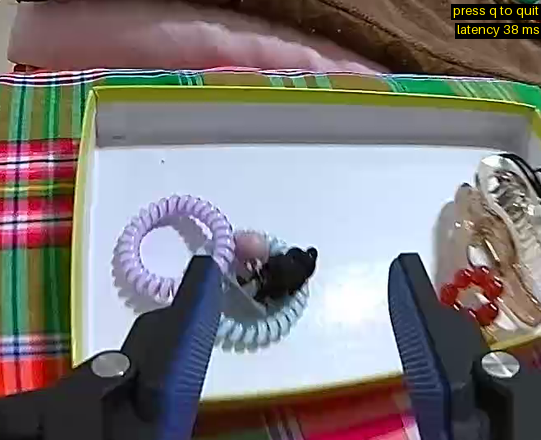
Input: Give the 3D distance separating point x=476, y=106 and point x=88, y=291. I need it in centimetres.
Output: 24.6 centimetres
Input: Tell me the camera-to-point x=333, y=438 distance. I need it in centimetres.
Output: 19.2 centimetres
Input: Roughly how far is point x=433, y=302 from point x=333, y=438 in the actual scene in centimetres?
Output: 11.6 centimetres
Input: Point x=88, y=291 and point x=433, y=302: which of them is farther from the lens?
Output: point x=88, y=291
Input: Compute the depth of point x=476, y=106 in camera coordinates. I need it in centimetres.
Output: 29.2 centimetres
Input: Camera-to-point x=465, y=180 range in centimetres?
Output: 29.2 centimetres
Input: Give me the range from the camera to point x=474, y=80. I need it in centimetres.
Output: 36.3 centimetres
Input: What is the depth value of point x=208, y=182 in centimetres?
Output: 25.4 centimetres
